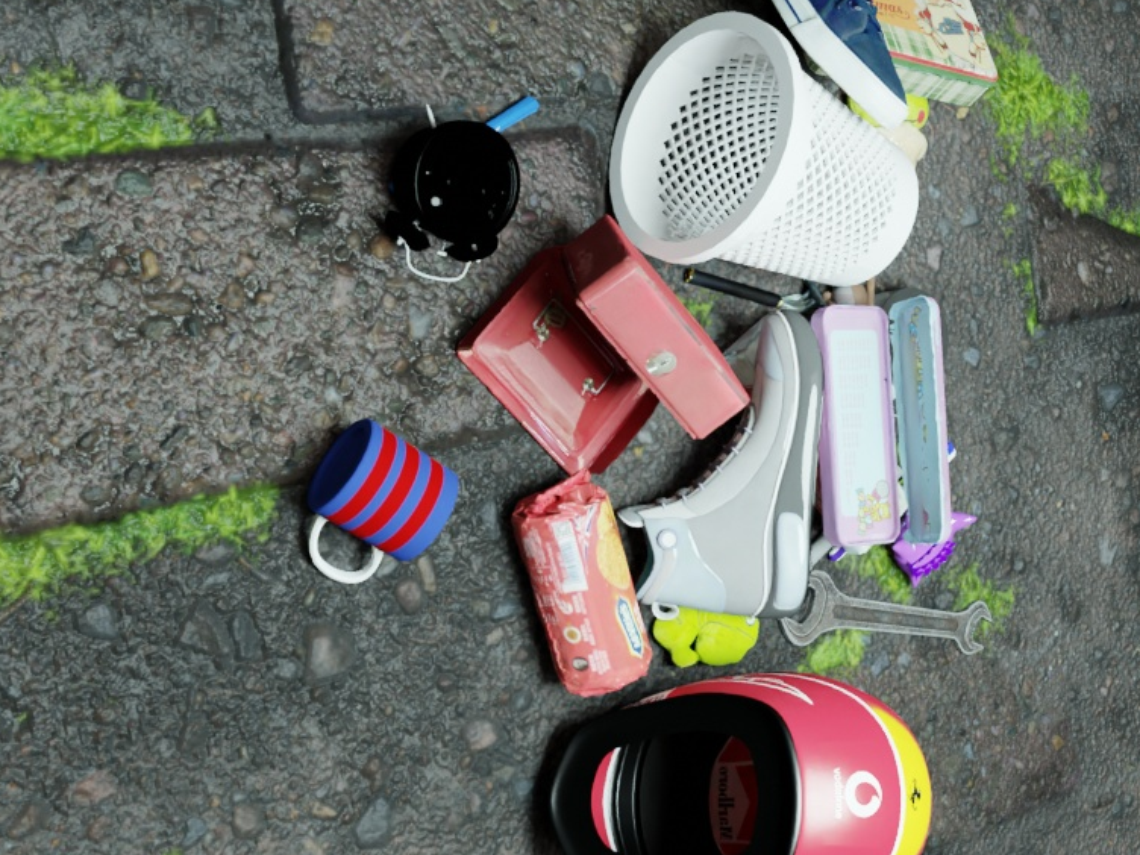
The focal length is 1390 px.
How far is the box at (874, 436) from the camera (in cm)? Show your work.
Edges: (894, 293), (910, 543)
Actual size ≈ 21.5 cm
Apparent size = √((910 - 894)² + (543 - 293)²) = 251 px
Distance = focal length × actual size / apparent size = 1390 × 21.5 / 251 = 119.1 cm
